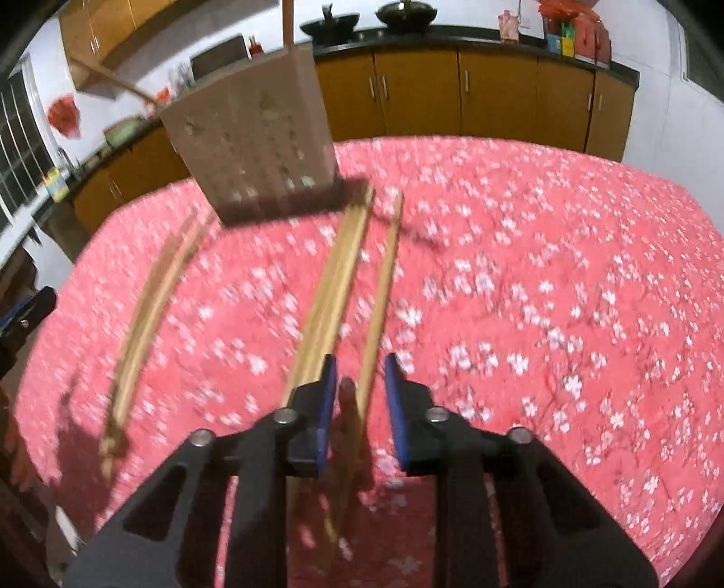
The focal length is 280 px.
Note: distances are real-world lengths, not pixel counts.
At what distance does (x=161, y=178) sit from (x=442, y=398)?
1.925 m

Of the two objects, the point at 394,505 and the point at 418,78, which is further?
the point at 418,78

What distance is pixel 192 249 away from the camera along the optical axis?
238mm

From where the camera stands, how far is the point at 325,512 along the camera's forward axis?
0.319 ft

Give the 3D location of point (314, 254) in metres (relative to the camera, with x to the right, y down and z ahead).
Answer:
(-0.034, -0.030, 0.200)

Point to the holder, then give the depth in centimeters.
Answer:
(254, 149), 18.6 centimeters

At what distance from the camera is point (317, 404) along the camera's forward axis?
0.281 feet

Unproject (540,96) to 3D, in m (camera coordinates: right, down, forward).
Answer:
(0.876, -0.974, 0.878)

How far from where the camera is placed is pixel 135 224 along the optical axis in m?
0.329

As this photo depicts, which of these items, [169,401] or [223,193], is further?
[223,193]

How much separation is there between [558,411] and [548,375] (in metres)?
0.021

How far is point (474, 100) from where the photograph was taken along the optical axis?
98.3cm

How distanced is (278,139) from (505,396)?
0.223 m

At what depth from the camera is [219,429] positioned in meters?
0.128

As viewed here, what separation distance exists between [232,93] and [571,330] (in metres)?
0.270

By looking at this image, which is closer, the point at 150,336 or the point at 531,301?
the point at 531,301

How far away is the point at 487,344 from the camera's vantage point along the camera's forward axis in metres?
0.136

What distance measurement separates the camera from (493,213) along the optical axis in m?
0.200
